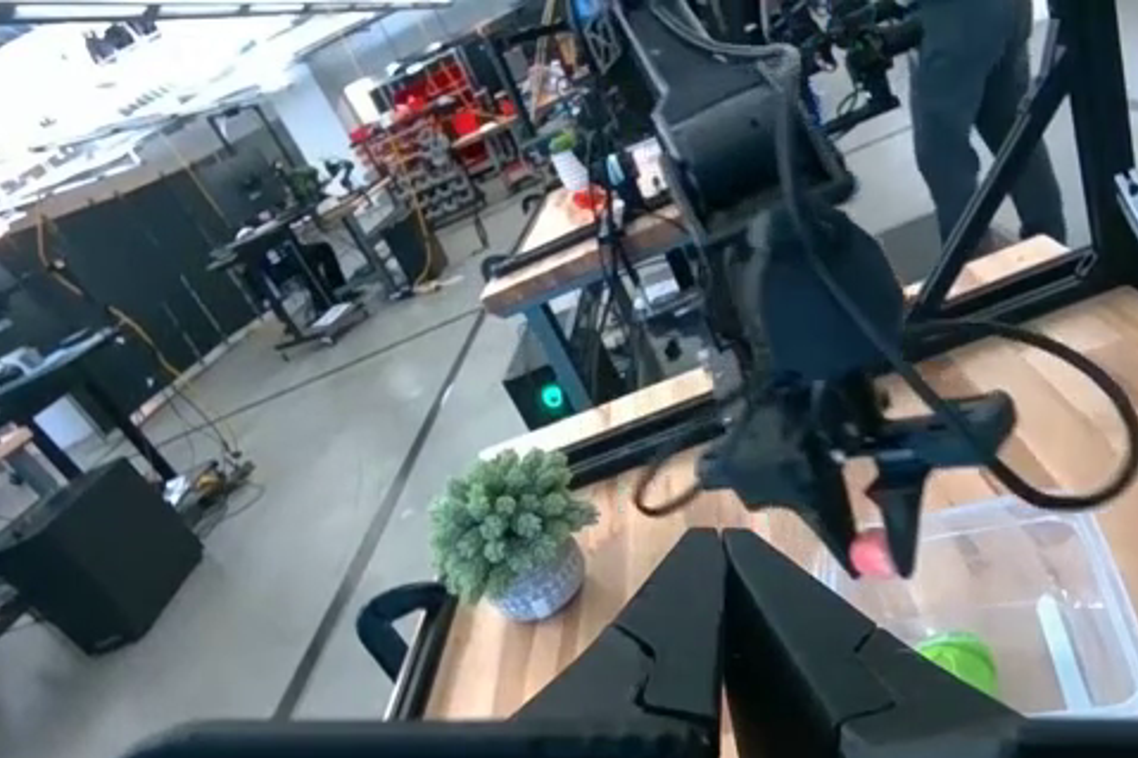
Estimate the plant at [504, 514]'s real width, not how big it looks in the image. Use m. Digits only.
0.129
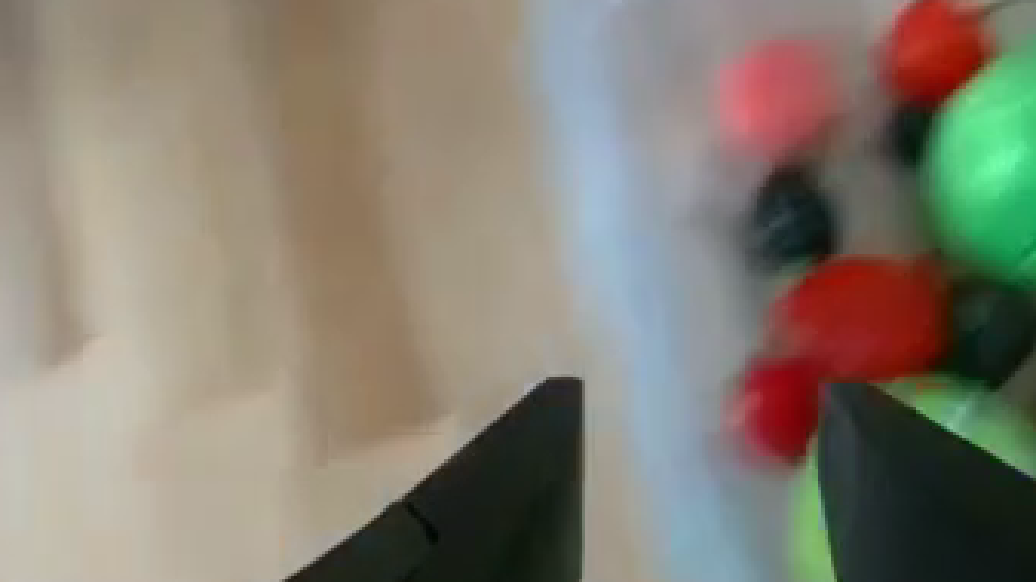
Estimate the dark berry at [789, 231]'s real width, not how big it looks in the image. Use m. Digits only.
0.020
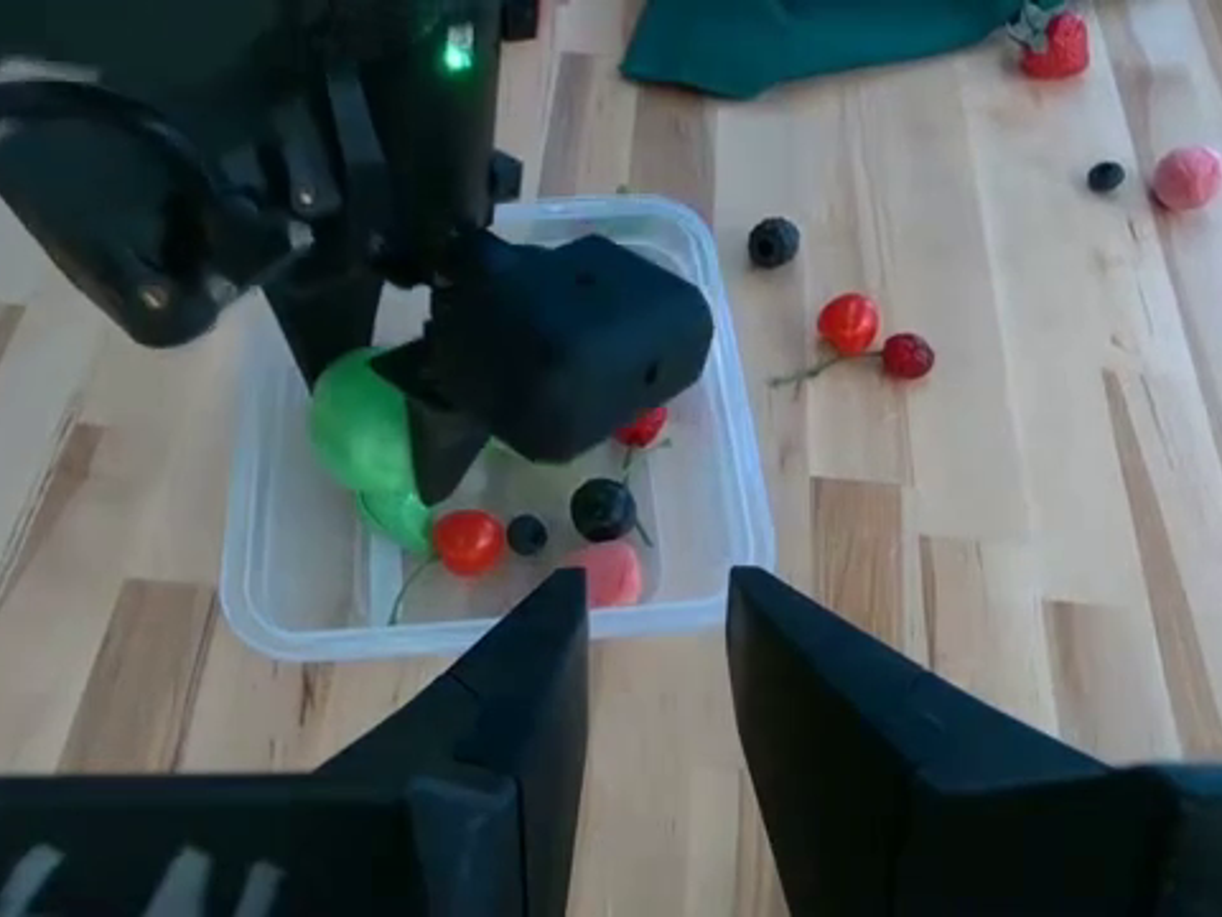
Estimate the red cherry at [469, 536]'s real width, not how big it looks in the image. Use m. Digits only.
0.027
